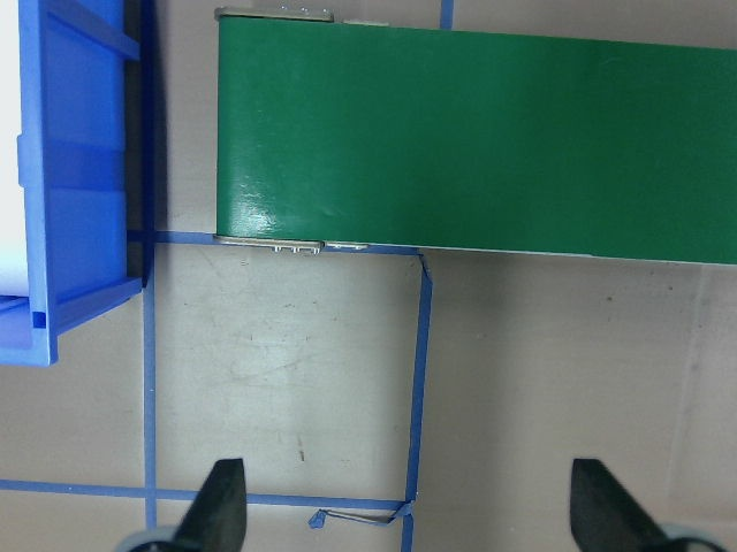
Operator: Please tell me the depth of pixel [309, 239] as seen from the camera. (in cm) Round it. Number only.
Robot: 39
Operator: Camera-wise, pixel [407, 109] or pixel [196, 61], which is closer?
Robot: pixel [407, 109]
Operator: Depth-wise, pixel [30, 393] or pixel [546, 54]: which comes first?
Robot: pixel [546, 54]
Operator: Camera distance of pixel [308, 363] in cm? Round it. Number only.
Robot: 47
Operator: How much is the distance from pixel [196, 61] to pixel [308, 363] in cm? Round it. Number only.
Robot: 27
Operator: Need depth of pixel [367, 54] from the camera. (in cm) Round it. Number only.
Robot: 37
Operator: Measure pixel [30, 393] to pixel [309, 239], straight line. (in cm) Round it. Number only.
Robot: 30
